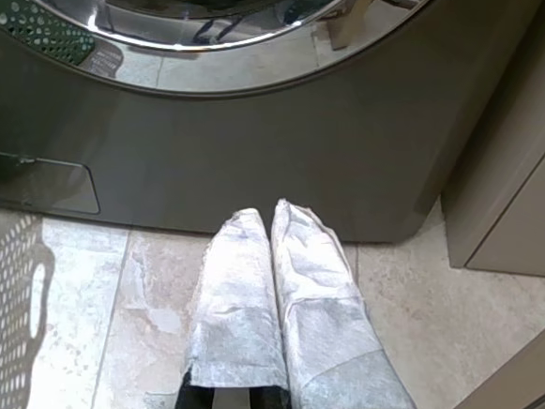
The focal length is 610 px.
the depth at point <474, 367>? No need to be exact. Spell it out.
Answer:
Eighty-one centimetres
the depth at point <409, 211>? No need to be exact. Spell it out.
Answer:
Eighty-two centimetres
the depth at point <499, 129>? No need to be exact. Spell it out.
Answer:
Seventy-four centimetres
the depth at point <167, 357>? No need to be exact. Spell it out.
Answer:
Seventy-eight centimetres
the depth at point <474, 298>? No need to be exact. Spell it out.
Answer:
Eighty-six centimetres
the depth at point <348, 22>? No need to be exact. Spell it out.
Answer:
Fifty-seven centimetres
Estimate the camera's range to point <211, 124>. No need to be exact. Spell it out.
Answer:
Sixty-nine centimetres
